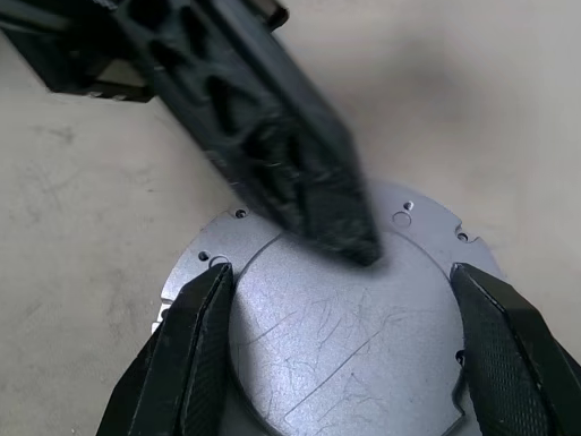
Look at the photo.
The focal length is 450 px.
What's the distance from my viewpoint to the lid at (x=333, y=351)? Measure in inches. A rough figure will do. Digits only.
4
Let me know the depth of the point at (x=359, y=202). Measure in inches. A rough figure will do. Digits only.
4
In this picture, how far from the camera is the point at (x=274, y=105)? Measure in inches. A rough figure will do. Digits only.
3
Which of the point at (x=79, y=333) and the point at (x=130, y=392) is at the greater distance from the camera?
point at (x=79, y=333)
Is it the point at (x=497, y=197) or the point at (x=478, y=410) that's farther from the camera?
point at (x=497, y=197)
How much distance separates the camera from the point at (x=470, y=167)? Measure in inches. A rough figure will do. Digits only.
5
